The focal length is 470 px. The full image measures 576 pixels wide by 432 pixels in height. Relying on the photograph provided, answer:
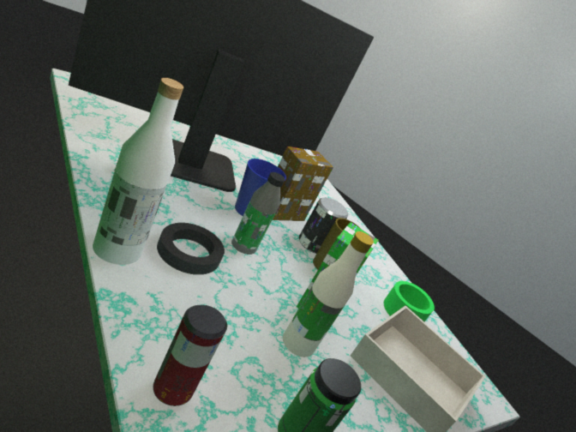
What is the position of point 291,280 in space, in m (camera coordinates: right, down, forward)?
(0.007, 0.127, 0.922)

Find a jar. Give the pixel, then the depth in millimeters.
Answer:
[322, 399], 563 millimeters

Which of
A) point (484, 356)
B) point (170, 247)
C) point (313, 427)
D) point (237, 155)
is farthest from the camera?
point (484, 356)

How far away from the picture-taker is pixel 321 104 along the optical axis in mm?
1098

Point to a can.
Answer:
(321, 223)

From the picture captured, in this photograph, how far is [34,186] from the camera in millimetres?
2197

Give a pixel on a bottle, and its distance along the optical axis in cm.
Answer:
[139, 183], 69.1 cm

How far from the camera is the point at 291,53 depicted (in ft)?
3.34

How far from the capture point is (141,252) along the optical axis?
0.79 m

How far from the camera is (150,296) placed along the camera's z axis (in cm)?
74.0

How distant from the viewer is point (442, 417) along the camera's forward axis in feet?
2.36

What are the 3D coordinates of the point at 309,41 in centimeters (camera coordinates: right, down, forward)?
(4.8, -37.7, 101.0)

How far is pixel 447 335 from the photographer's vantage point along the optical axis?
0.99 m

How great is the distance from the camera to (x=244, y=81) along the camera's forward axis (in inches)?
40.83

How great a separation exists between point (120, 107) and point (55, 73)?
18.0 centimetres

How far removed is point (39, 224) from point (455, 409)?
1.81 meters

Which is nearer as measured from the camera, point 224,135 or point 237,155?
point 224,135

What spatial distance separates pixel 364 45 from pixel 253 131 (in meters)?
0.32

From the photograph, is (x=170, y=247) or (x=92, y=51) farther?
(x=92, y=51)

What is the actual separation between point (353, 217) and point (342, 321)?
1.475 feet
